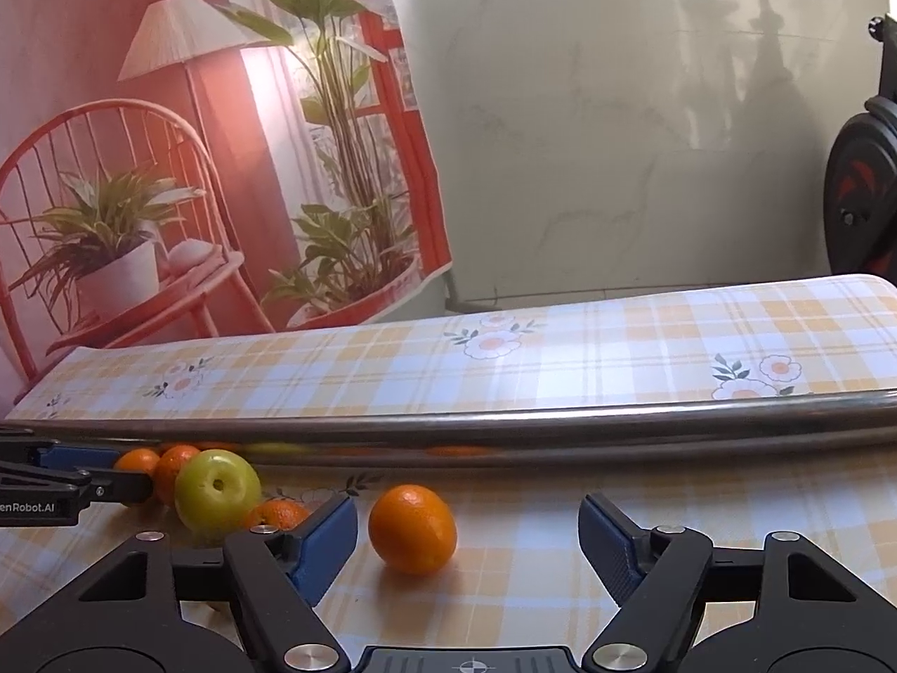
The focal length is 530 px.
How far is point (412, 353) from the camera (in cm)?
37.1
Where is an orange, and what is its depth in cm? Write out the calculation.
Position in the image: (413, 539)
Edge pixels: (381, 496), (444, 566)
Size in pixels = √((444 - 381)² + (566 - 496)²) = 94 px
Actual size ≈ 3.9 cm
Depth = focal length × actual size / size in pixels = 530 × 3.9 / 94 = 22.0 cm
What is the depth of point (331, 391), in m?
0.35
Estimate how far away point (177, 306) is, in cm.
75.6
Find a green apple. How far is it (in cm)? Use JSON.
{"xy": [217, 489], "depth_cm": 23.5}
